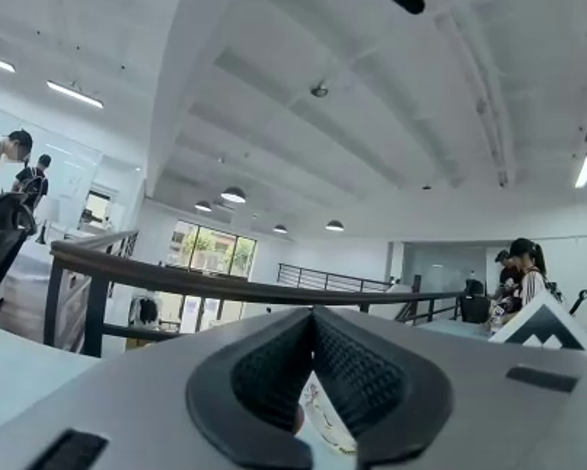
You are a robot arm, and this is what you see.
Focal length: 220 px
Question: What's the depth to the surface at <412, 89>?
A. 233 cm
B. 385 cm
Answer: A. 233 cm

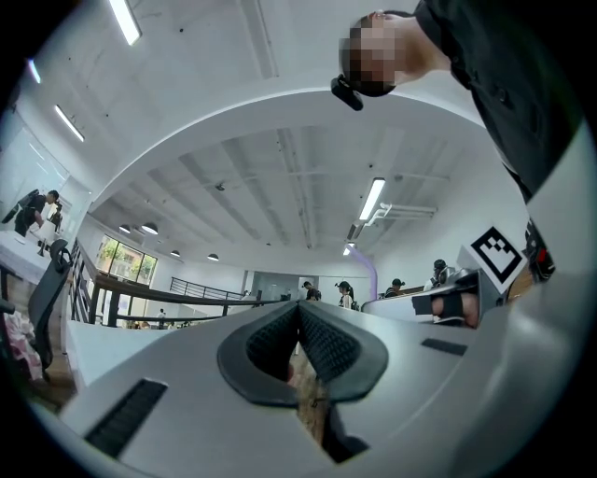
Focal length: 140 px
Question: What's the depth to the surface at <326, 160>?
A. 239 cm
B. 54 cm
C. 89 cm
D. 146 cm
Answer: A. 239 cm

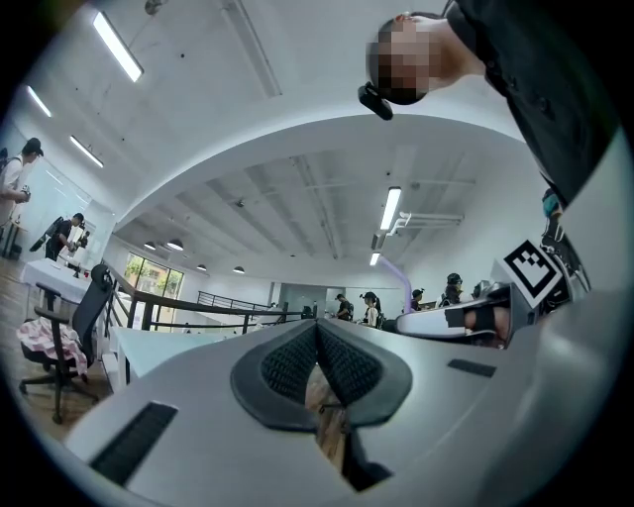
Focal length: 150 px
Question: What's the depth to the surface at <264, 278>?
A. 500 cm
B. 990 cm
C. 704 cm
Answer: C. 704 cm

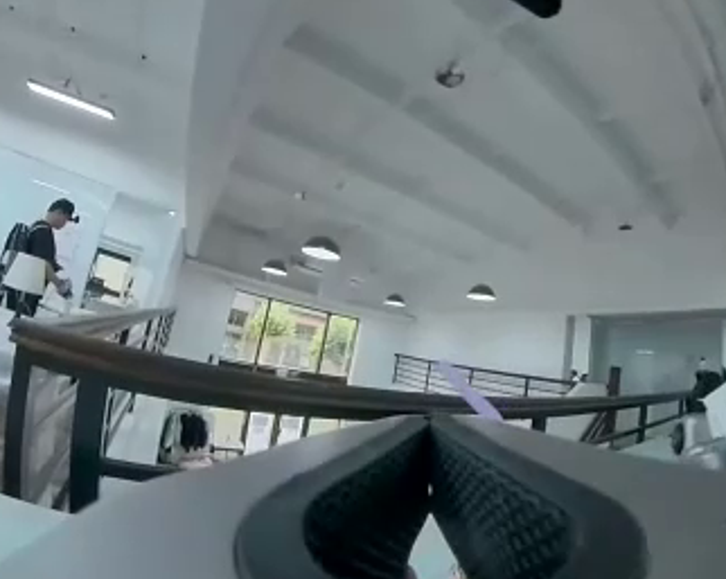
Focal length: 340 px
Question: What's the depth to the surface at <325, 415>?
A. 379 cm
B. 177 cm
C. 82 cm
D. 813 cm
Answer: C. 82 cm

